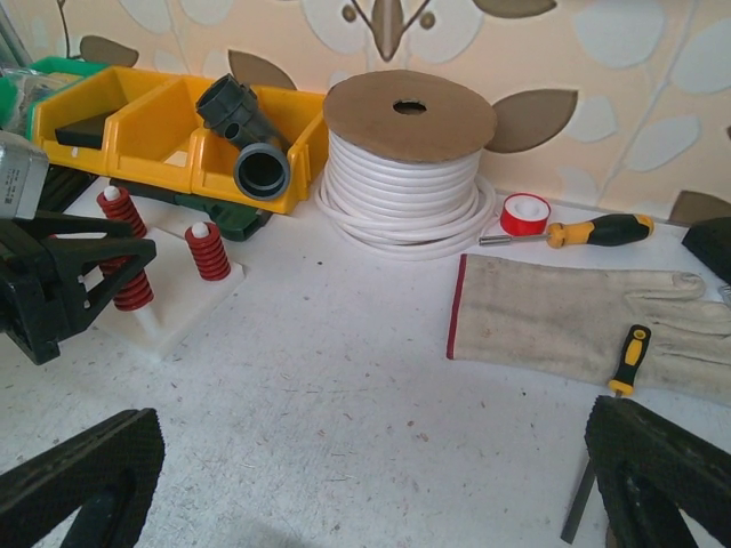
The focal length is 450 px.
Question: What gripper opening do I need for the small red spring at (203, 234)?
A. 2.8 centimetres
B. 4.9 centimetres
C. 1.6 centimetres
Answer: A. 2.8 centimetres

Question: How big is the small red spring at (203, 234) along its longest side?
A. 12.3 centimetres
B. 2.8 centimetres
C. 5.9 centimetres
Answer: C. 5.9 centimetres

